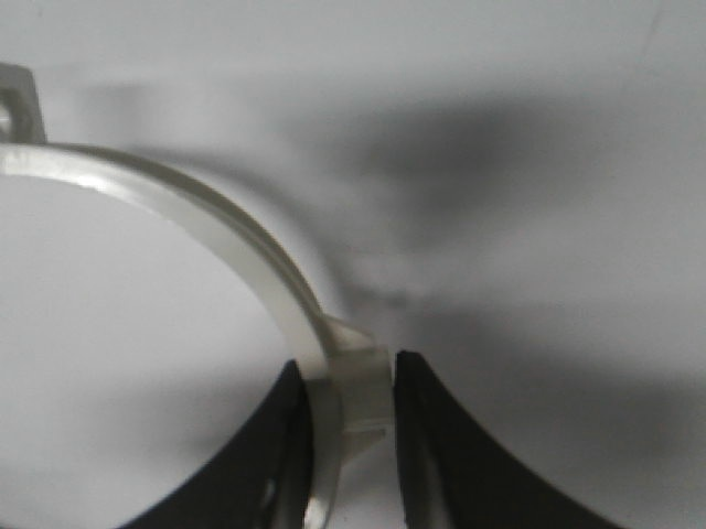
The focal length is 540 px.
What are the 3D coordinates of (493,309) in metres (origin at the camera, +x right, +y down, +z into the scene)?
(0.038, 0.015, 0.144)

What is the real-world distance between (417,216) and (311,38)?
0.171 ft

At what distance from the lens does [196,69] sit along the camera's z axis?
0.450ft

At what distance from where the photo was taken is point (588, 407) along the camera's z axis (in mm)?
147

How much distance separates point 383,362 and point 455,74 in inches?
2.96

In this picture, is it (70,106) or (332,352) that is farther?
(70,106)

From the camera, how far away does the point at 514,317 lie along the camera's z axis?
0.474ft

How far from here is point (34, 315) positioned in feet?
0.47

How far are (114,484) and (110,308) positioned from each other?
0.05 meters

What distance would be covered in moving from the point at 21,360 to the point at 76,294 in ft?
0.08

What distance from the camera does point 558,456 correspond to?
149 mm

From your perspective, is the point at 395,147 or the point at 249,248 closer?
the point at 249,248

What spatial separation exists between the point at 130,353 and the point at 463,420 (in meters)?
0.10

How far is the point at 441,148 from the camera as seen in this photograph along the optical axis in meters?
0.14

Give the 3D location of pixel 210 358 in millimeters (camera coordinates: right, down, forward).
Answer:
(-37, 29, 146)

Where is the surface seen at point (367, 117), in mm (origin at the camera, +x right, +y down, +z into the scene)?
(5, -34, 139)

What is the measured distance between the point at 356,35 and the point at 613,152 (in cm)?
7.2

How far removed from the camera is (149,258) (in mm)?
143

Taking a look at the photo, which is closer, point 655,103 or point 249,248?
point 249,248

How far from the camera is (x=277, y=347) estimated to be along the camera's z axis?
14.6 cm

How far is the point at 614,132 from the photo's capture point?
139 mm
